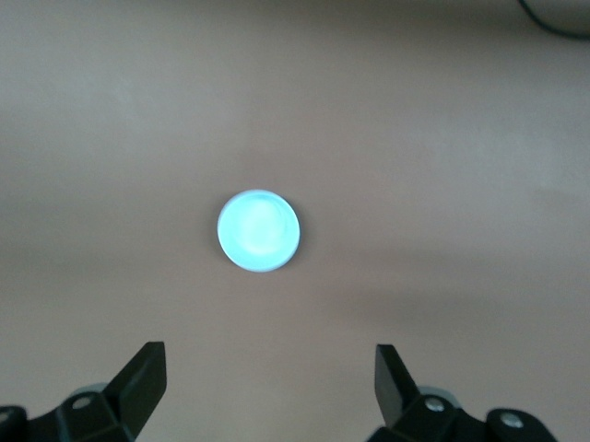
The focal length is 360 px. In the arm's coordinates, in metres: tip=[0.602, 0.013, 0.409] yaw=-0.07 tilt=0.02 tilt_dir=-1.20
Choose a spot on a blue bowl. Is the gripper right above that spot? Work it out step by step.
Blue bowl: pixel (259, 230)
Where the gripper would land: (285, 227)
Offset right in the picture ≈ -0.042 m
Offset up in the picture ≈ -0.005 m
Picture right, in the arm's axes = (cos(yaw), sin(yaw)) = (cos(-0.07), sin(-0.07)) = (0.998, -0.070)
Picture up, in the arm's axes = (-sin(yaw), cos(yaw)) = (0.070, 0.998)
Move = offset right * picture right + offset up * picture up = -0.042 * (0.998, -0.070) + (-0.005) * (0.070, 0.998) = (-0.042, -0.002) m
New position = tip + move = (0.602, 0.013) + (-0.042, -0.002) = (0.560, 0.011) m
Length of the move = sqrt((-0.042)^2 + (-0.002)^2) = 0.042 m
Lined up (within 0.02 m)? 0.042 >= 0.02, so no
